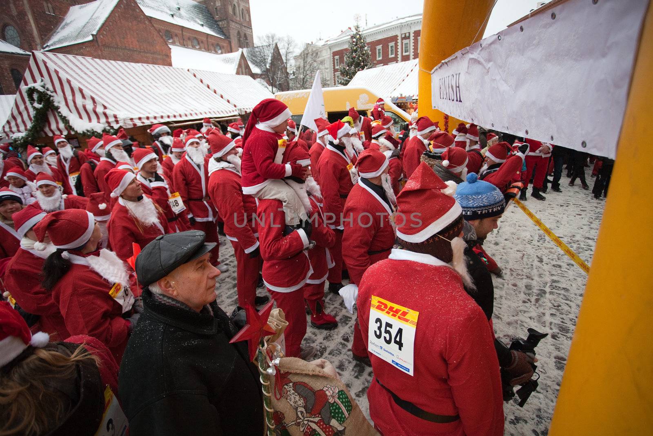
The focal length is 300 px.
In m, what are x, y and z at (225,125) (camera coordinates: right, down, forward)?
(-6.41, -5.83, 18.66)

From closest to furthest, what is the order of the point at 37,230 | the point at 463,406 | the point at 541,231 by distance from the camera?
the point at 463,406
the point at 37,230
the point at 541,231

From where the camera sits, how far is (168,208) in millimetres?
5285

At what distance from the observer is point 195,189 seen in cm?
579

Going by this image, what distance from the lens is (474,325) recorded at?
1281 mm

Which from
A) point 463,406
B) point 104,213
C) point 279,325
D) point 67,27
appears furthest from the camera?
point 67,27

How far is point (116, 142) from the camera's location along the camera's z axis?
7.33 m

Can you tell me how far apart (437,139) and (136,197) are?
523 cm

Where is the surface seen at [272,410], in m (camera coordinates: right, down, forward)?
(-0.27, 0.95, 1.47)

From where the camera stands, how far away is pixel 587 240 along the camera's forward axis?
18.6 ft

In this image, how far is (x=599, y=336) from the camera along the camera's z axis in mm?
807

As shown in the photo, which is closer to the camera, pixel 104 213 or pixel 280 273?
pixel 280 273

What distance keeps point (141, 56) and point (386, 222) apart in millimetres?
34346

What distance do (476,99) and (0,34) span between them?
4118cm

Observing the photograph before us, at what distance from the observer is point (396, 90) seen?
58.7 feet

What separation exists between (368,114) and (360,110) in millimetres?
892

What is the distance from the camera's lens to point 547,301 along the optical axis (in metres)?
4.10

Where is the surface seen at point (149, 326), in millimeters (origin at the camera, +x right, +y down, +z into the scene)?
(-846, 520, 1414)

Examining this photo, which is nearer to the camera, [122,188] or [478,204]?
[478,204]

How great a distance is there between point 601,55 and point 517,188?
14.9ft

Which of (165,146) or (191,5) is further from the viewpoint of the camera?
(191,5)

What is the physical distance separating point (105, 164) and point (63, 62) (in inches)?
372

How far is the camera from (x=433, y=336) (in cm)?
133
